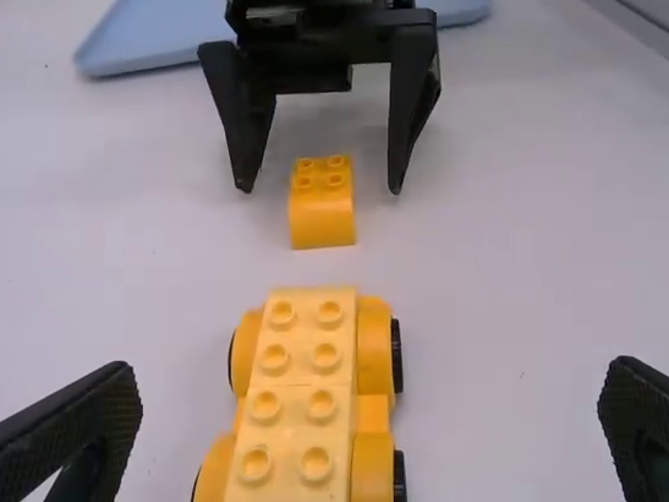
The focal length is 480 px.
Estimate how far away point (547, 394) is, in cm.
17.4
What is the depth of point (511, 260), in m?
0.223
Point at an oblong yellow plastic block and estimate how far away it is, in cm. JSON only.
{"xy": [322, 221], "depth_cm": 23.2}
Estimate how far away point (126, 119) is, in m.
0.354
